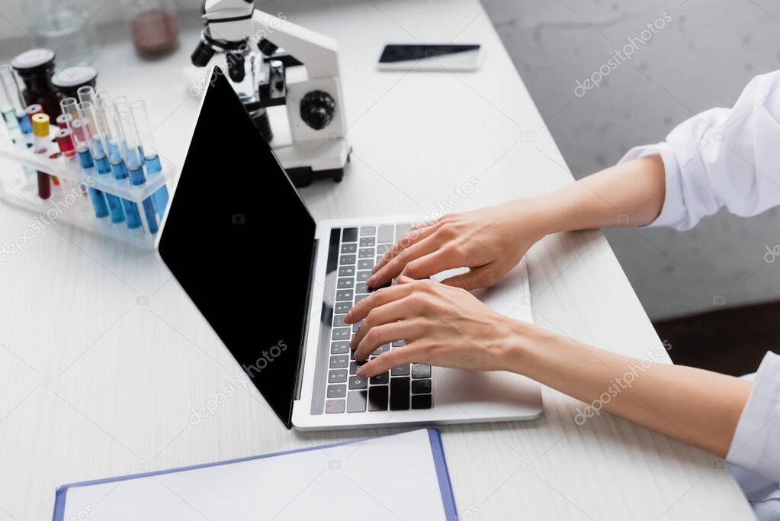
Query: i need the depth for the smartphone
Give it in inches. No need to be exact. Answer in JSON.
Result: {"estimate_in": 54}
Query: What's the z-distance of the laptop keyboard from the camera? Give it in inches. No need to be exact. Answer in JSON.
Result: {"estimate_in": 36}
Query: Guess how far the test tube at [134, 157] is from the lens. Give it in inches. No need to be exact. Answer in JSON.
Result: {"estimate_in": 41}
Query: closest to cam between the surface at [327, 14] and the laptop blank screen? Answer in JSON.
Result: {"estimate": "laptop blank screen"}
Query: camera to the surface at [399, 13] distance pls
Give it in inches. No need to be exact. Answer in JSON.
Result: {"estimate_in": 58}
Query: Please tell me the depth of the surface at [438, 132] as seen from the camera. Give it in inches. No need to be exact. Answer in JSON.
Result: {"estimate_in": 49}
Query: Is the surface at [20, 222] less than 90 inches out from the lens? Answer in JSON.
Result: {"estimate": true}
